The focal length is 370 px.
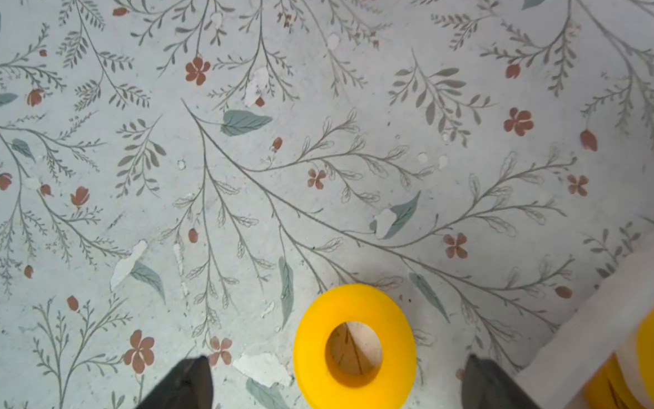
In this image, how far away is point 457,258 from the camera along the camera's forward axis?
210mm

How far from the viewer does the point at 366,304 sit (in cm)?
18.8

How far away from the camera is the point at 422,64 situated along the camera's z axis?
0.234m

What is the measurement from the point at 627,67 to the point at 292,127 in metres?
0.209

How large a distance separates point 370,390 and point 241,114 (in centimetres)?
16.6

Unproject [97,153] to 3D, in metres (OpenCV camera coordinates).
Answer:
(-0.151, -0.032, 0.247)

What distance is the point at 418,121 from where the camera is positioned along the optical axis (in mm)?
227

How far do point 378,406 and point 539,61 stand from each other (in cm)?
20.7

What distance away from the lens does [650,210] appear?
0.203 metres

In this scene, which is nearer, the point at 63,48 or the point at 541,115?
the point at 541,115

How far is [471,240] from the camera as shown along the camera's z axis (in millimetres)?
211

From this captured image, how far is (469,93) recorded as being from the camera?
22.7 centimetres

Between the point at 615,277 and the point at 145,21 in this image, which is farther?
the point at 145,21

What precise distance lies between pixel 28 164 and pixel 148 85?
92 mm

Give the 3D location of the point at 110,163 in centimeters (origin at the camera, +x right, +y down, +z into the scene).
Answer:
(-14.1, -2.6, 24.4)

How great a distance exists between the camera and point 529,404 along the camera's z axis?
80 millimetres

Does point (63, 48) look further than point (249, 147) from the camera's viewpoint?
Yes
